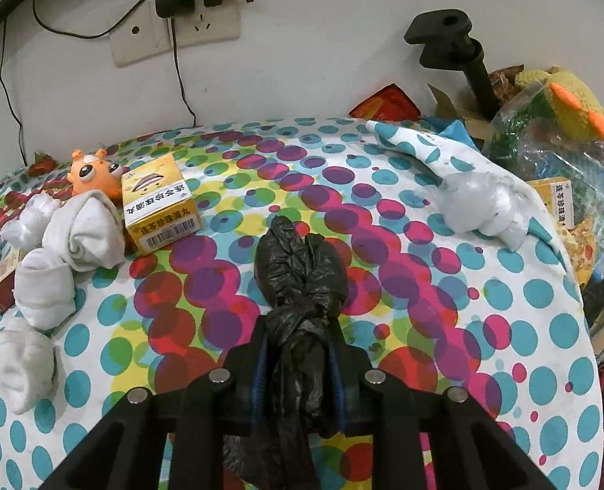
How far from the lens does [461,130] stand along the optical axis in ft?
0.86

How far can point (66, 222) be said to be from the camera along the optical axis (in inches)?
5.39

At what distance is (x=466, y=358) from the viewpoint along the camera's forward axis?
0.386 feet

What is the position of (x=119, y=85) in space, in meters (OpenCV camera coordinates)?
(-0.244, -0.218, 0.261)

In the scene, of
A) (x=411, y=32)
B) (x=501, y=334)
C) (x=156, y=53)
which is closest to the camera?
(x=501, y=334)

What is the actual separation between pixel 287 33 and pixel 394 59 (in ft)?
0.44

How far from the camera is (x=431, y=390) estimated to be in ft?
0.36

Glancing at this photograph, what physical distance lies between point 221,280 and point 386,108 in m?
0.29

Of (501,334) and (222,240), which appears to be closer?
(501,334)

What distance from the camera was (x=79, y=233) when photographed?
0.13m

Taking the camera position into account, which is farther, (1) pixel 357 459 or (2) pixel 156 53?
(2) pixel 156 53

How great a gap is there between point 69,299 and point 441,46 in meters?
0.42

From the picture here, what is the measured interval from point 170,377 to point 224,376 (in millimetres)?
69

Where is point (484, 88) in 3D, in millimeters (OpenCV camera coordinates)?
(225, -194, 238)

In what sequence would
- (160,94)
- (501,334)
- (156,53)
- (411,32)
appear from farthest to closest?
1. (160,94)
2. (156,53)
3. (411,32)
4. (501,334)

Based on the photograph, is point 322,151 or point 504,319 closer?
point 504,319

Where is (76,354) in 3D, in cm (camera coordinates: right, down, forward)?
(-14.2, 6.8, 11.8)

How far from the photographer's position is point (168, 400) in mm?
66

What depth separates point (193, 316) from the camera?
0.463 ft

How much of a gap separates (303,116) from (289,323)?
0.30 metres

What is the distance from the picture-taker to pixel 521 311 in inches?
5.19

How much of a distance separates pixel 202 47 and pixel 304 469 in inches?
14.83

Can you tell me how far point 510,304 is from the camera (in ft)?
0.45
